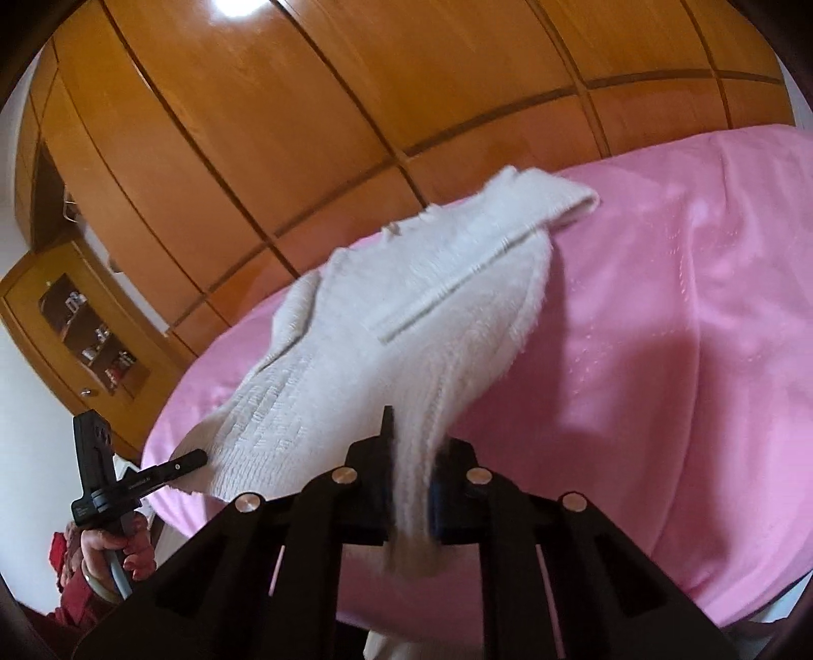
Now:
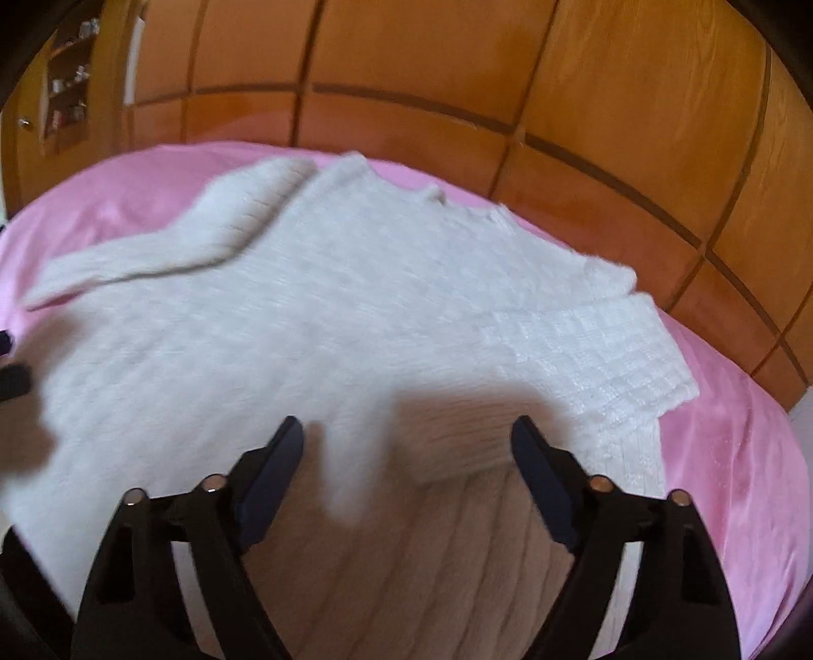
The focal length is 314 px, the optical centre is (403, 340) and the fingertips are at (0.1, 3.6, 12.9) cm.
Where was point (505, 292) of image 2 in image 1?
[428, 252]
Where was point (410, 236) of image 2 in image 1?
[380, 265]
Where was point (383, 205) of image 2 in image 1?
[366, 261]
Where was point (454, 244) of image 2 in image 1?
[403, 251]
